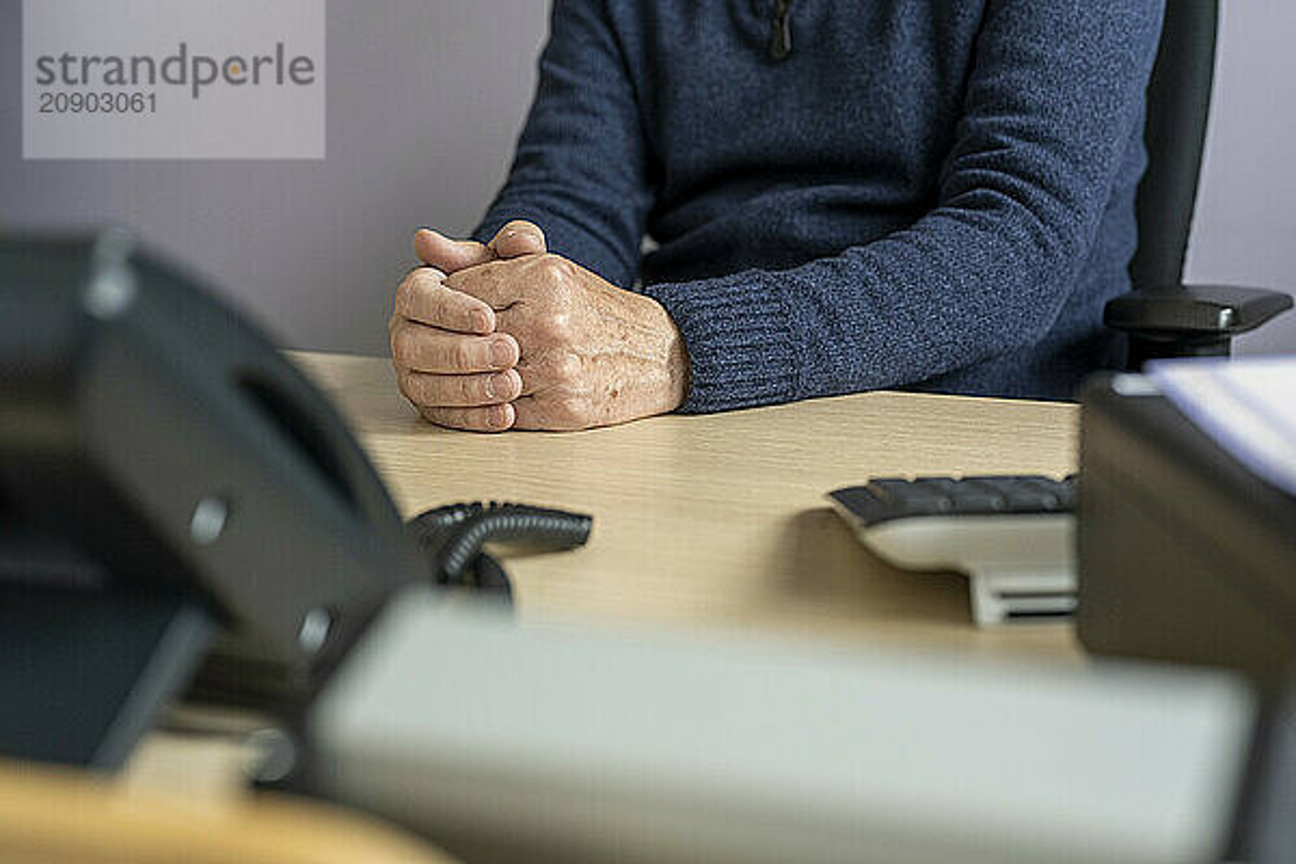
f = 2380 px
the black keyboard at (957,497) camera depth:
1188 mm
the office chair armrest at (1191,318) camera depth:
1899 mm
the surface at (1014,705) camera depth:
813 mm
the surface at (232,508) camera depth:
953 mm
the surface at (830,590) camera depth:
1194 mm
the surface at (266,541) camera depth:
967 mm
